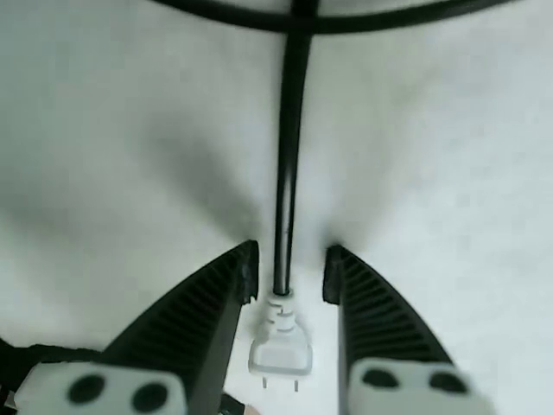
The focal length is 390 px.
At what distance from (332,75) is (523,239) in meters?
0.069

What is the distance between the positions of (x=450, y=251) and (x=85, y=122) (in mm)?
104

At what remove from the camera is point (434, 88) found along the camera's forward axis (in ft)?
0.276

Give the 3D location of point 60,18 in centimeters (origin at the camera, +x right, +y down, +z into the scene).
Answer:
(-4.9, -4.1, 8.5)

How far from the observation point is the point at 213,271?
0.110 meters

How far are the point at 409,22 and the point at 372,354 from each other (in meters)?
0.068

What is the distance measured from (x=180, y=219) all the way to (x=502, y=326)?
0.108m

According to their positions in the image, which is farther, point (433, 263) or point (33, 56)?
point (433, 263)

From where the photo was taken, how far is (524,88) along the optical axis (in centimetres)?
8.2

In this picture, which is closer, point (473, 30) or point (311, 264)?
point (473, 30)

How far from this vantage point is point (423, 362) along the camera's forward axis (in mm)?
80

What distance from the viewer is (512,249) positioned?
0.354ft

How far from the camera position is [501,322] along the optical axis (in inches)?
4.97

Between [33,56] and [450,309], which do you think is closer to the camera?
[33,56]

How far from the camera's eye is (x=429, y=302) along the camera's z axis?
12.4 cm

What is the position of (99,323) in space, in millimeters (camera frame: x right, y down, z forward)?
(-73, 45, 153)

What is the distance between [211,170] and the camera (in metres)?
0.104
